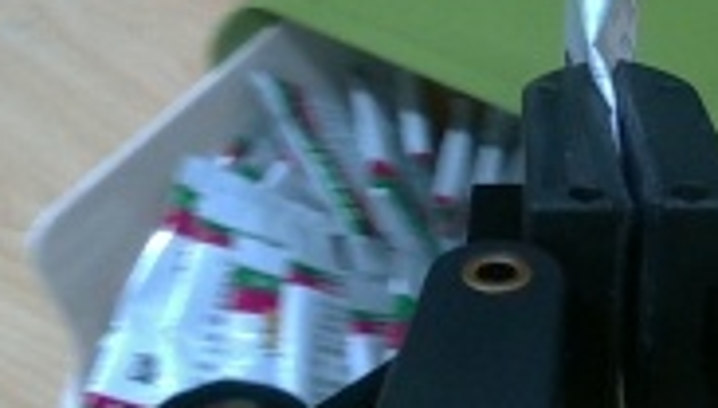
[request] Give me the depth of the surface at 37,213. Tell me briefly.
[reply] The depth of the surface at 37,213 is 38.4 cm.
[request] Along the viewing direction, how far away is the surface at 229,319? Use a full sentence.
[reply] From the look of it, the surface at 229,319 is 23.7 cm from the camera.
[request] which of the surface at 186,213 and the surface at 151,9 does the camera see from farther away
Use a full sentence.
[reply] Of the surface at 186,213 and the surface at 151,9, the one with the larger depth is the surface at 151,9.
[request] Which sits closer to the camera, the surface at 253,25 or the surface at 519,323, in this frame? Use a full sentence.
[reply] Looking at the surface at 253,25 and the surface at 519,323, what sits nearer the lens is the surface at 519,323.
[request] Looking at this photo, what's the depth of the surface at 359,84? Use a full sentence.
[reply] Relative to the camera, the surface at 359,84 sits at a depth of 27.7 cm.
